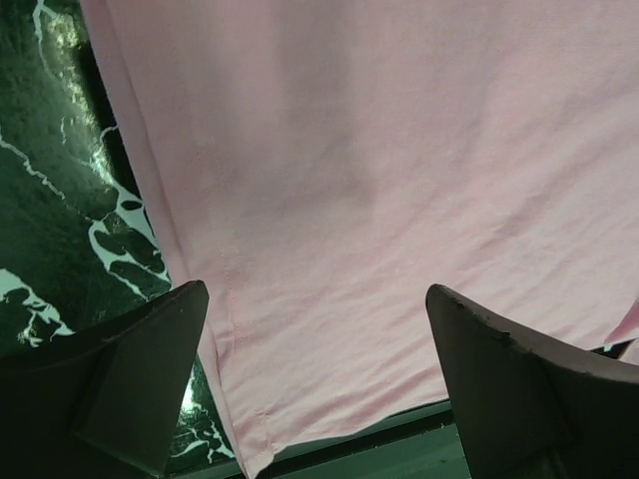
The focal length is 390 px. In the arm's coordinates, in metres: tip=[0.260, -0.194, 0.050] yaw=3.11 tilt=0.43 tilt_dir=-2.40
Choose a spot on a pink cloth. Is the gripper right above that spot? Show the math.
Pink cloth: at (337, 157)
Where the gripper would land: (290, 240)
Error right in the image ≈ 0.022 m
Error up in the image ≈ 0.039 m
Image right, in the arm's axes = (cos(yaw), sin(yaw)) = (cos(3.11), sin(3.11)) = (-1.000, 0.032)
Image up, in the arm's axes = (-sin(yaw), cos(yaw)) = (-0.032, -1.000)
Move = error right × image right + error up × image up = 0.022 × (-1.000, 0.032) + 0.039 × (-0.032, -1.000) = (-0.023, -0.038) m
Target = tip + move = (0.260, -0.194) + (-0.023, -0.038) = (0.237, -0.232) m
Length of the move = √((-0.023)² + (-0.038)²) = 0.044 m
Lined up (within 0.02 m)? 0.044 ≥ 0.02, so no
